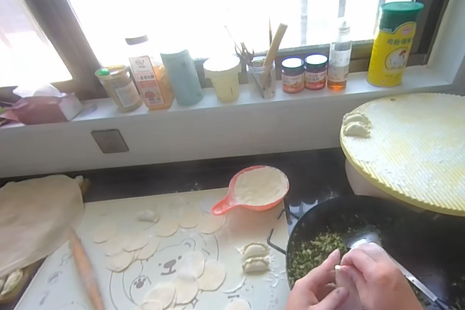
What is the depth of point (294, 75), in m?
0.72
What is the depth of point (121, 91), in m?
0.73
